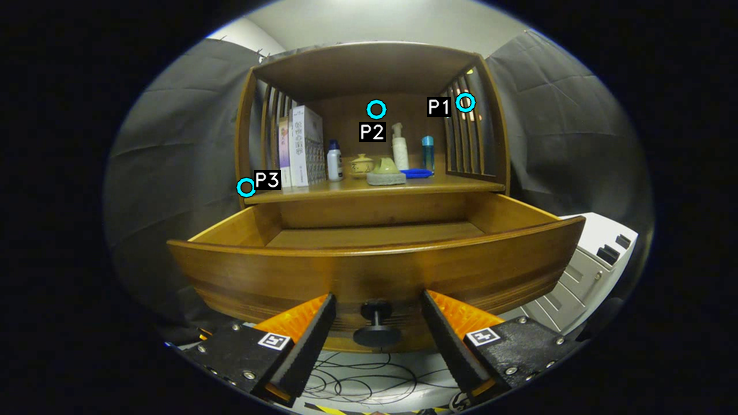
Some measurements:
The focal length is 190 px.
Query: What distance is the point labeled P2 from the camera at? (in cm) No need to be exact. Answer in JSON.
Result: {"value_cm": 57}
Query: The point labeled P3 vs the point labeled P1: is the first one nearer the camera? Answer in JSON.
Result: {"value": true}
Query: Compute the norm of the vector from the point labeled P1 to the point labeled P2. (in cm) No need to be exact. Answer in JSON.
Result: {"value_cm": 32}
